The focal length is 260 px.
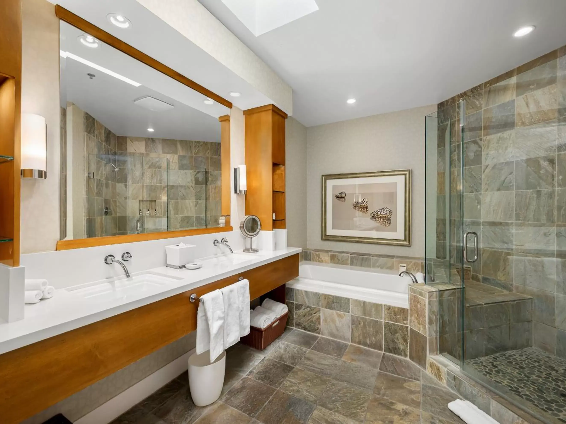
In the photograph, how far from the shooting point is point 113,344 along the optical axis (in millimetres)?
1112

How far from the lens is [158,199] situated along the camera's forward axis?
6.25 ft

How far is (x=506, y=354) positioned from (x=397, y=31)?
8.19 feet

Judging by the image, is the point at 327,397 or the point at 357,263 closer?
the point at 327,397

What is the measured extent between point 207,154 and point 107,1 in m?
1.22

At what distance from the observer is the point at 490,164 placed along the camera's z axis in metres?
2.17

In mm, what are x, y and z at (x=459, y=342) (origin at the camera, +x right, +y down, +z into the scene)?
(1366, 1017, 2033)

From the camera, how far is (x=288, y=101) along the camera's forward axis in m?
2.76

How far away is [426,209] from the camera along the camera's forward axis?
8.20 ft

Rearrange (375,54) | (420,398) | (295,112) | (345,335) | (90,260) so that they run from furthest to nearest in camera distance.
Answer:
(295,112)
(345,335)
(375,54)
(420,398)
(90,260)

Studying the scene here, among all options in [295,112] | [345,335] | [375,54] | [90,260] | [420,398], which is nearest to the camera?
[90,260]

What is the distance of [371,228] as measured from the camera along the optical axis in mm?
3626

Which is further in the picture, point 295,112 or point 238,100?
point 295,112

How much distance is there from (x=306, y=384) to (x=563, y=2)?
312cm

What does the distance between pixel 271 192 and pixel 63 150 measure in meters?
1.72

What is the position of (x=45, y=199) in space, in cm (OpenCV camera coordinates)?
(-123, -6, 129)

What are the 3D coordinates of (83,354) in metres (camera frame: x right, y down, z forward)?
(-0.81, 0.57, 1.00)

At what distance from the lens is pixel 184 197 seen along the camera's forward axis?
2.12m

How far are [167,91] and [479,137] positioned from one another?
2.58m

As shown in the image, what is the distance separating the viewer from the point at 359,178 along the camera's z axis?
3697mm

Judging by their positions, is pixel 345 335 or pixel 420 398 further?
pixel 345 335

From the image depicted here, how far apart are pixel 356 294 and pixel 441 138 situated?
1.65m

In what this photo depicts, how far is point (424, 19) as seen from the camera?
5.90ft
